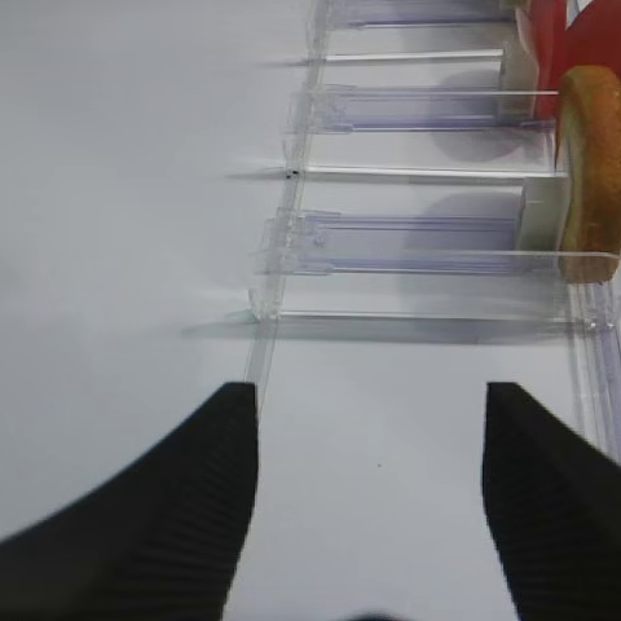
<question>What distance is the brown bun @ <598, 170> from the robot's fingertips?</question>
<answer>About 17.4 centimetres</answer>
